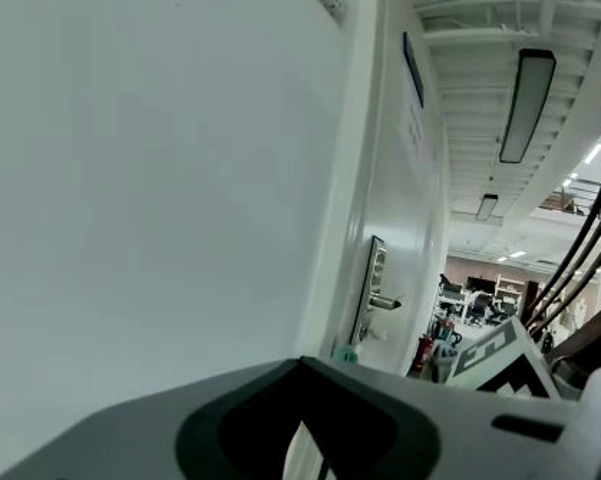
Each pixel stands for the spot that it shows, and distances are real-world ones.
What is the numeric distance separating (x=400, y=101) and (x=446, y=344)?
289.3cm

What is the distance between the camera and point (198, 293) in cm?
15.3

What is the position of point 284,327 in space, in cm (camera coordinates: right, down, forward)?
(-1.9, 10.3, 24.3)

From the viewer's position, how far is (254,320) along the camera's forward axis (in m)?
0.203

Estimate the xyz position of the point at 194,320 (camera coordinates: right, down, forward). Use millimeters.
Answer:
(-83, 62, 152)

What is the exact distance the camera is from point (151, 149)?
0.375 ft

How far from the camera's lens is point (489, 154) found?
6.163ft

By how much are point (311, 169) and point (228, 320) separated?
183 mm

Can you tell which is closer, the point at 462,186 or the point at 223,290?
the point at 223,290

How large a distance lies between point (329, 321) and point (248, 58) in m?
0.299

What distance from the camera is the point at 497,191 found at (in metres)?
2.515

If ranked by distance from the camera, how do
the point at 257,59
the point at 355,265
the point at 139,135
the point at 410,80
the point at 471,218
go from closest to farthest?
the point at 139,135 → the point at 257,59 → the point at 355,265 → the point at 410,80 → the point at 471,218

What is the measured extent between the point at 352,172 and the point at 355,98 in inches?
4.66

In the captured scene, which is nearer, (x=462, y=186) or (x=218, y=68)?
(x=218, y=68)

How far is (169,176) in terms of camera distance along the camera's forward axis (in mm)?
127

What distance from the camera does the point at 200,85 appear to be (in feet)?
0.426

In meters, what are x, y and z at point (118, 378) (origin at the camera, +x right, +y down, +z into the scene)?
(-0.124, 0.093, 0.104)

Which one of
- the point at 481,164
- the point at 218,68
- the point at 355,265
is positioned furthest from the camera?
the point at 481,164

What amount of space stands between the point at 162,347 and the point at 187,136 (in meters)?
0.151

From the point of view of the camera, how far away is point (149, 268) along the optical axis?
0.123 metres

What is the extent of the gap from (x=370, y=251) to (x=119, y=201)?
400 millimetres

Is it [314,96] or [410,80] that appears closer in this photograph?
[314,96]

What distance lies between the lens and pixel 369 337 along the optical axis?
48.4 centimetres
